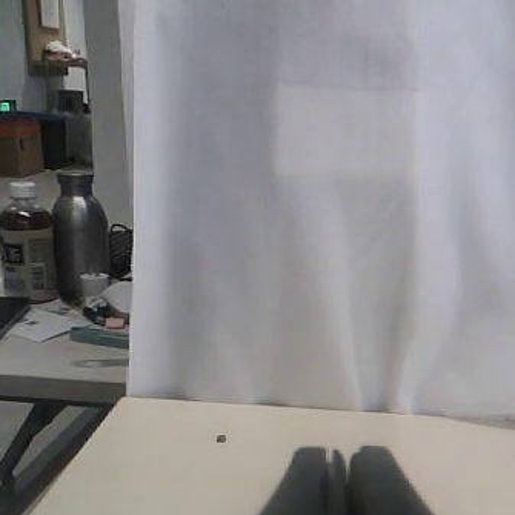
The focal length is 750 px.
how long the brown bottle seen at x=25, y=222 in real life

The span of the brown bottle seen at x=25, y=222 along its longest direction is 16.1 cm.

